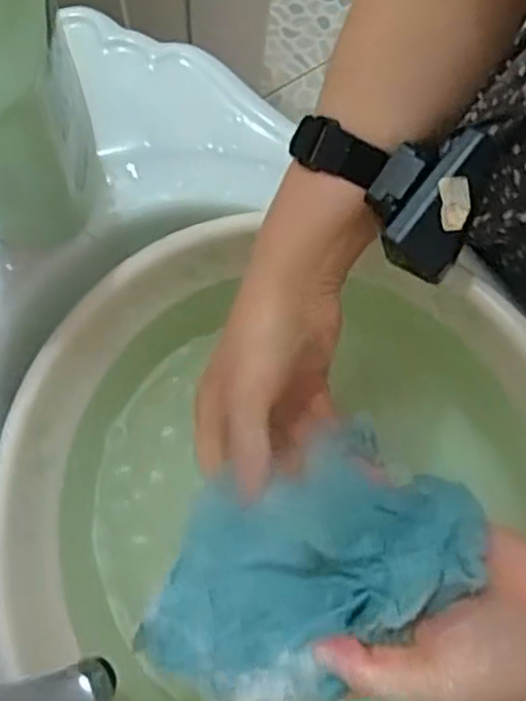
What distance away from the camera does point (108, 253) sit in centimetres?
51.3

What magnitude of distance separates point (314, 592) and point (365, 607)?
0.081 feet

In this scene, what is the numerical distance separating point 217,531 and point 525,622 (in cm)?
13.9

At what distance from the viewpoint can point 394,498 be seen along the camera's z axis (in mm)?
385

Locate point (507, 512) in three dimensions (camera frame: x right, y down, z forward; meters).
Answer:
(0.138, 0.084, 0.487)

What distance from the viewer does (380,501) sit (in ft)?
1.261

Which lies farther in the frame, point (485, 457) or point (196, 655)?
point (485, 457)

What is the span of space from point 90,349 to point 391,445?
19.9cm

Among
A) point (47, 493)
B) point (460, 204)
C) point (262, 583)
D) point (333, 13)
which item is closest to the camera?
point (460, 204)

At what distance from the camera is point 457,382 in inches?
19.84

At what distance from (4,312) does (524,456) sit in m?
0.333

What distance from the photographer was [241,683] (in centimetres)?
36.5

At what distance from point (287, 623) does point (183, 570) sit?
0.069 meters

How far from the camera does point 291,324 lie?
369 mm

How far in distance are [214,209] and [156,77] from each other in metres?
0.111

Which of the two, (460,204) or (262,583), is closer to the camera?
(460,204)

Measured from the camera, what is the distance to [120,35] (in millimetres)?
528

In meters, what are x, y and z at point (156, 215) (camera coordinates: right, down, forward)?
(-0.077, -0.098, 0.521)

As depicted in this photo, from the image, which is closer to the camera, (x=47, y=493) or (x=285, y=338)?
(x=285, y=338)

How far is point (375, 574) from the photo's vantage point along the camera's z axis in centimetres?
37.8

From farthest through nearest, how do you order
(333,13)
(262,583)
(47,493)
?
(333,13) > (47,493) > (262,583)

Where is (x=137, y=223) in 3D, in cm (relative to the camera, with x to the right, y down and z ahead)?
(-9.0, -9.2, 51.7)

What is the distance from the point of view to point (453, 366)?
1.653 feet
